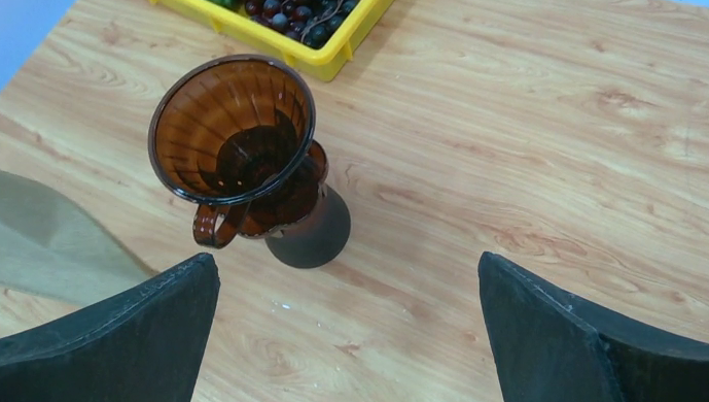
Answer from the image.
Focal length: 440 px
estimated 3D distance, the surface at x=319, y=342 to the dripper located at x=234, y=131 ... 213 millimeters
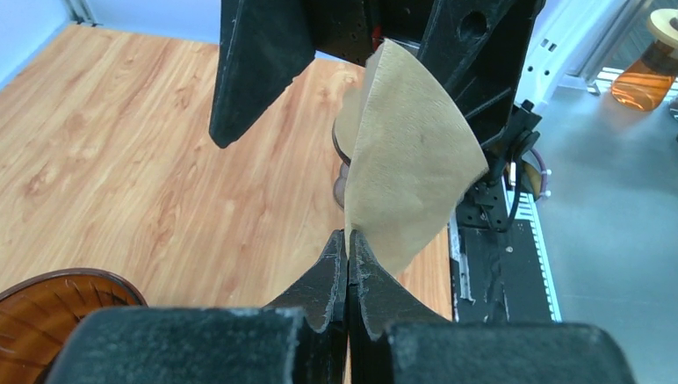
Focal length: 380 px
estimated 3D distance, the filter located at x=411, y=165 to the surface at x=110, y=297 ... 208 millimeters
